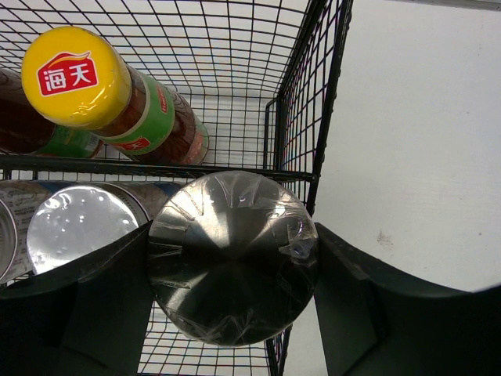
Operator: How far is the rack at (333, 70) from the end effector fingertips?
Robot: 3.2 inches
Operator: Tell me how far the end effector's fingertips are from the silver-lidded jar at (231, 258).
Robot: 1.7 inches
